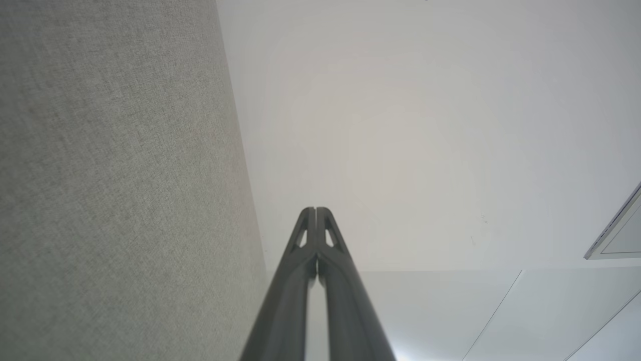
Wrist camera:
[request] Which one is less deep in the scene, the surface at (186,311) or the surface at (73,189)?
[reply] surface at (73,189)
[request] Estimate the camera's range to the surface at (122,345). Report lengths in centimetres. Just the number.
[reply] 14.7
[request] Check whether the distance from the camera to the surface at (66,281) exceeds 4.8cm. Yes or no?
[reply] Yes
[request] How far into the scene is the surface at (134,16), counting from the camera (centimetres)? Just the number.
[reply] 15.8
